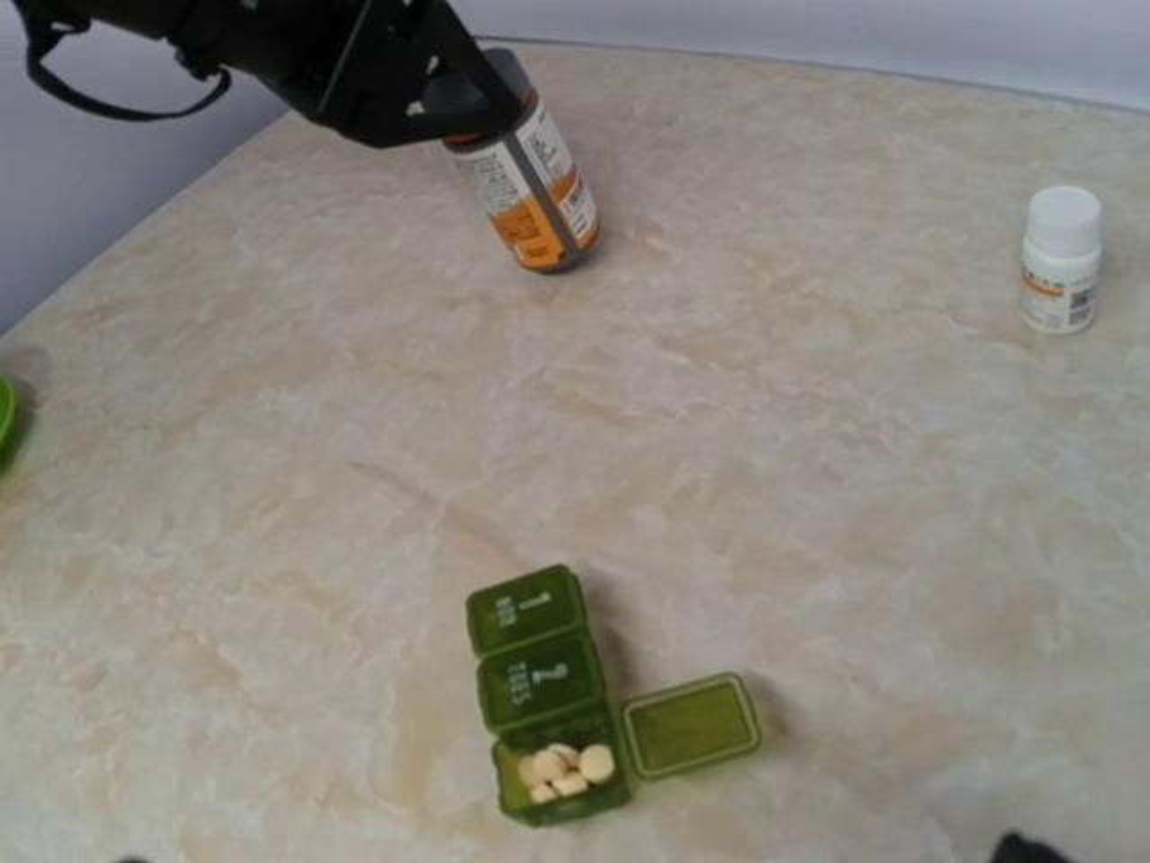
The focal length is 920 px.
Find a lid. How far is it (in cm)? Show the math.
Pixel: (701, 723)
Endpoints: (627, 745), (753, 708)
Span in pixels = √((753 - 627)² + (745 - 708)²) = 131 px
Actual span ≈ 4.1 cm
Distance from the camera = focal length · actual span / span in pixels = 920 · 4.1 / 131 = 28.8 cm
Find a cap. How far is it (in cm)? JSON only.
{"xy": [1064, 229], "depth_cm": 33.2}
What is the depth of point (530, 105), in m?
0.418
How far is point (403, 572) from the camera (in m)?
0.377
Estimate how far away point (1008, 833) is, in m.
0.243
